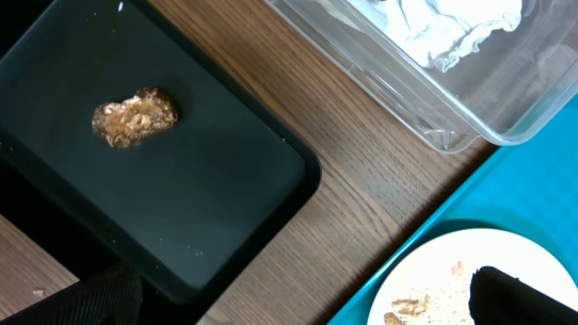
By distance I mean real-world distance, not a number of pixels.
dist the spot at (89, 282) to the spot at (188, 3): 11 inches
more distant of the spot at (206, 39) / the spot at (89, 282): the spot at (206, 39)
the spot at (415, 118) camera depth: 12 inches
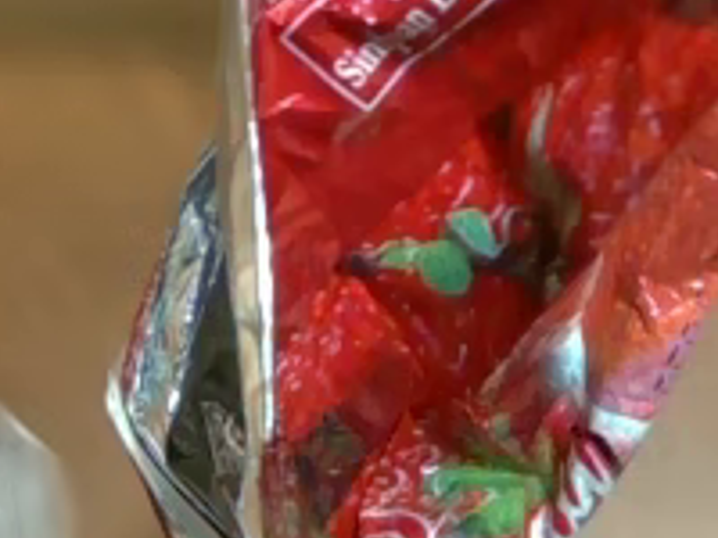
the spot at (357, 80) camera depth: 3 inches
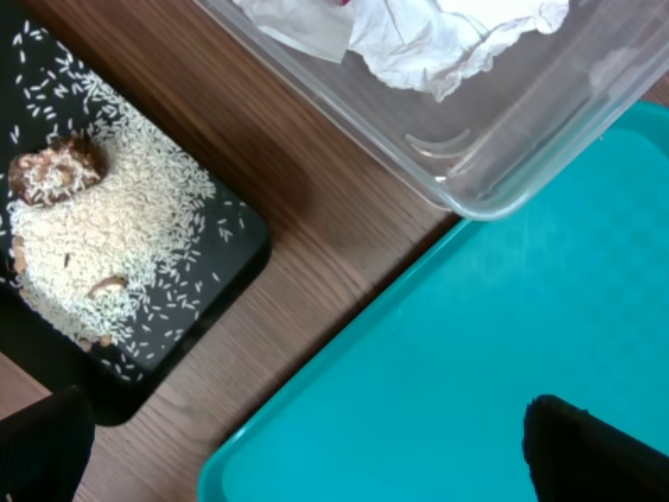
the spot at (134, 278) camera depth: 12 inches
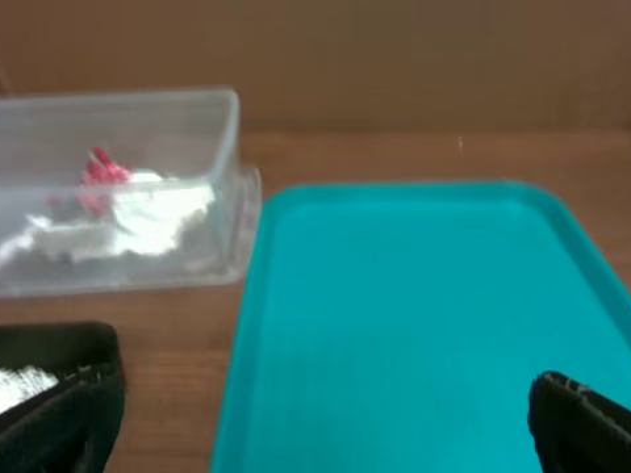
the spot at (129, 22) camera depth: 21 inches
